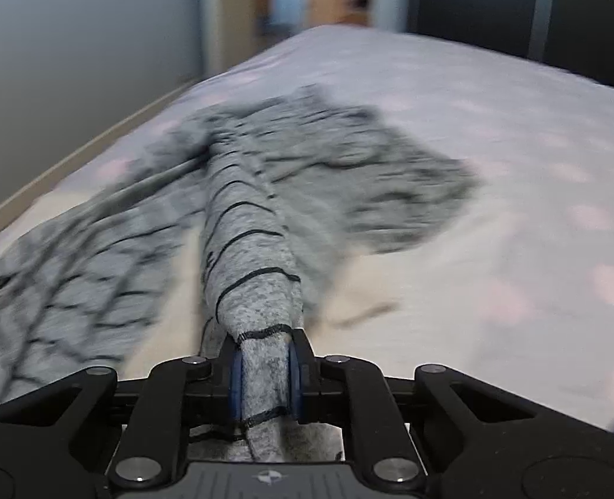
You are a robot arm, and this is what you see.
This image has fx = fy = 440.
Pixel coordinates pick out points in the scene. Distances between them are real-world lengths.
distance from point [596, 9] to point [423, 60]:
127 cm
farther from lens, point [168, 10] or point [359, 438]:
point [168, 10]
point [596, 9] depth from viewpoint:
148 cm
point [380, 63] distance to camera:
102 cm
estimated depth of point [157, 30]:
118 cm
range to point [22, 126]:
87 cm
